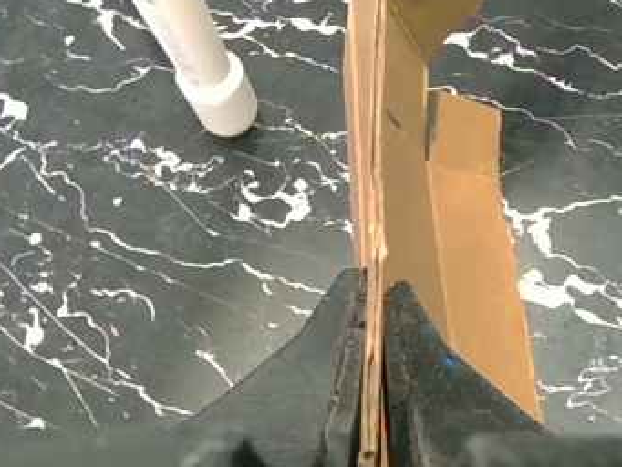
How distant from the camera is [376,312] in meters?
0.121

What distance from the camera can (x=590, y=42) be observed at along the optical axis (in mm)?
434

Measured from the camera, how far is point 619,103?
415 millimetres

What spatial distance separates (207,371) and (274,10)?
0.738ft

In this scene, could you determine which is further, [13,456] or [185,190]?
[185,190]

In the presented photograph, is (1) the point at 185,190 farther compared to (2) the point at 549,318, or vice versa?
(1) the point at 185,190

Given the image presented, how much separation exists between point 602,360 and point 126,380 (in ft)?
0.765

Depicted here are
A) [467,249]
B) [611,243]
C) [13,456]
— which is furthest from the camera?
[611,243]

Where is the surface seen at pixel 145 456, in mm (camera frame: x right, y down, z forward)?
(-7, 9, 34)

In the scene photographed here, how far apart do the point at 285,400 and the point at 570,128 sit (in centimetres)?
36.6

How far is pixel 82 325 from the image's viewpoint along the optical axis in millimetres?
424

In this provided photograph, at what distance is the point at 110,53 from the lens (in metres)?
0.497

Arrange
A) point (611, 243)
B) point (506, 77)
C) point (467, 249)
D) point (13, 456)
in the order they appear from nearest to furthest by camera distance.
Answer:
point (13, 456) → point (467, 249) → point (611, 243) → point (506, 77)

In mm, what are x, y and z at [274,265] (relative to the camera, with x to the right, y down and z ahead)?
(-18, 16, 417)

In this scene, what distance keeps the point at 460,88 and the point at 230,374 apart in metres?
0.199

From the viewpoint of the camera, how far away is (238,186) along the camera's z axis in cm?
44.0

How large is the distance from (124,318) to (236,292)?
0.059m

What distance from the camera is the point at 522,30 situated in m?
0.446

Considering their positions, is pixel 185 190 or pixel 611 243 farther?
pixel 185 190

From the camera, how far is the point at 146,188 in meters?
0.451

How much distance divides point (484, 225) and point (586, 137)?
0.083 metres

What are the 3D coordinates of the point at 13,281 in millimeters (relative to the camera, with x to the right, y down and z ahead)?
(-159, 26, 444)

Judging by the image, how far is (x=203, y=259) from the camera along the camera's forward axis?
427 millimetres
